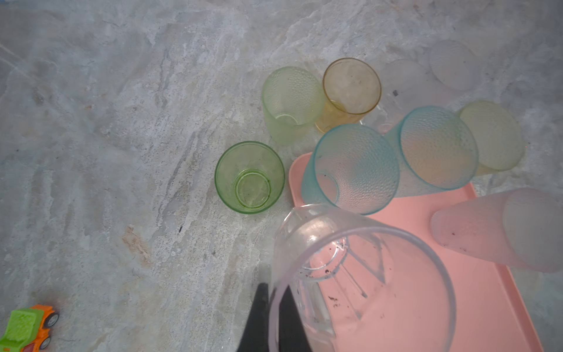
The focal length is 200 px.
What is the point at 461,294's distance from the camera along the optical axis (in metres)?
0.273

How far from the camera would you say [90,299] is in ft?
0.791

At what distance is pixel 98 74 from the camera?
0.303 m

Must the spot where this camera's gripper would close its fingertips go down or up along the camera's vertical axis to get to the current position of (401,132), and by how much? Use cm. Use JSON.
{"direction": "up", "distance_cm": 9.3}

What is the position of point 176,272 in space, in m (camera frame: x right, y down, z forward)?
(-0.130, 0.111, 0.255)

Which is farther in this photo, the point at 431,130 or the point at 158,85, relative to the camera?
the point at 158,85

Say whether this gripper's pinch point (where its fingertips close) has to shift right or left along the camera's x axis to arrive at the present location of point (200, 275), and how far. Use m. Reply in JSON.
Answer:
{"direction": "left", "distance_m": 0.099}

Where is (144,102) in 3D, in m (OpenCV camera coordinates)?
(-0.200, -0.111, 0.299)

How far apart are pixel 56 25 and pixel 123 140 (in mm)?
223

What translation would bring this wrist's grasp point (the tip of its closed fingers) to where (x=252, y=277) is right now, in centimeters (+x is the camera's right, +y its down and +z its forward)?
(-3.1, 6.8, 16.6)

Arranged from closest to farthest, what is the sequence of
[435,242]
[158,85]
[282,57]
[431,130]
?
[431,130]
[435,242]
[158,85]
[282,57]

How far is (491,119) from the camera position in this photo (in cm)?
22.0

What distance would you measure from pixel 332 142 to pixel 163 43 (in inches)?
12.92

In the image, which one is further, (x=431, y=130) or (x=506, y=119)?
(x=506, y=119)

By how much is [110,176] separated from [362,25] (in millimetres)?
475

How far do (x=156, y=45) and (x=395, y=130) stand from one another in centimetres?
37.3

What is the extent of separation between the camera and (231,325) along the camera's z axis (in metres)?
0.247

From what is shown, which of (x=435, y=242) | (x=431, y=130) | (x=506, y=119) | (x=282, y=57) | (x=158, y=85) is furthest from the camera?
(x=282, y=57)

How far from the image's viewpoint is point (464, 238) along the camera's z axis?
230 millimetres

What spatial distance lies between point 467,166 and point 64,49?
55.4 centimetres

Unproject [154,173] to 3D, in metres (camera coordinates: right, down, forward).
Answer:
(-0.172, -0.009, 0.279)

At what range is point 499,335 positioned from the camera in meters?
0.265

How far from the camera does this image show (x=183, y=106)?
30.3cm

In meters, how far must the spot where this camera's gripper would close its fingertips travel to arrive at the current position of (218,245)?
0.190

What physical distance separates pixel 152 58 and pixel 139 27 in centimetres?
6.2

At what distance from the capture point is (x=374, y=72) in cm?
24.9
